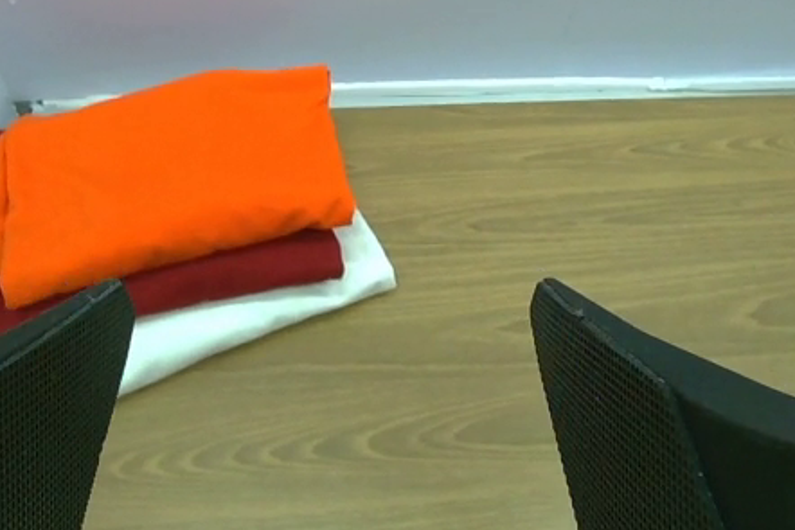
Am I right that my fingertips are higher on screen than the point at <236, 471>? yes
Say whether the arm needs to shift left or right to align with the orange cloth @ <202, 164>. left
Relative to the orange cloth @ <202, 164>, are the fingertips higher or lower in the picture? lower
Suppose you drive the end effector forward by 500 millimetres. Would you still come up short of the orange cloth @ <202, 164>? no
